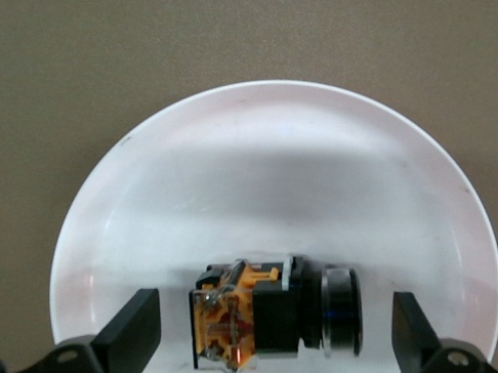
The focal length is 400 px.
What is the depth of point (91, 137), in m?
0.172
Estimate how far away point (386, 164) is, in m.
0.171
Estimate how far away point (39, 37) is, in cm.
16.7
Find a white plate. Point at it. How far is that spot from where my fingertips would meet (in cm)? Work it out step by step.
Where the fingertips would meet: pixel (279, 301), depth ≈ 16.4 cm
White plate: pixel (263, 170), depth ≈ 17.3 cm
Forward = object depth - fingertip depth = 17.3 - 16.4 = 0.9 cm
Right of the fingertips ≈ -0.7 cm
Down from the fingertips ≈ -5.4 cm
Distance = sqrt(forward^2 + right^2 + down^2) = sqrt(0.9^2 + (-0.7)^2 + (-5.4)^2) = 5.5 cm
